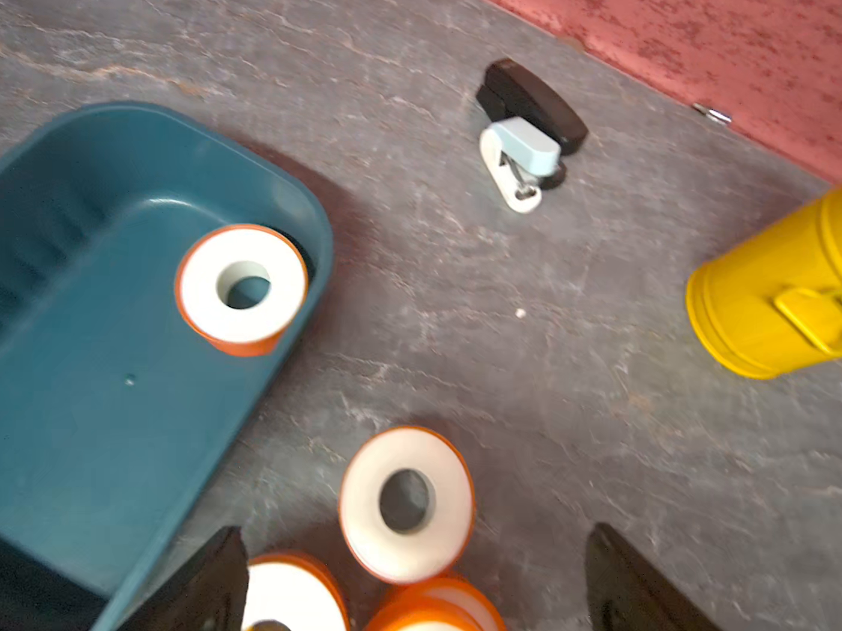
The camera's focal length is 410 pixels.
**Question:** If the robot's rightward approach in the camera view was meant to end in line with the pen cup at pixel (796, 281), which error did it make, overshot or stopped short?
**Answer:** Stopped short

**Question:** Which direction word would mislead someone about where the orange roll at pixel (406, 504) is relative to the pen cup at pixel (796, 281), left or right?
**Answer:** Right

**Question:** If detections are sorted by top-left-origin y in ascending order, which comes first, the pen cup at pixel (796, 281) or the stapler at pixel (527, 131)?
**Answer:** The stapler

**Question:** During a right-to-left gripper sweep in the camera's view, is the stapler at pixel (527, 131) reached after or before the gripper's present spot?
**Answer:** Before

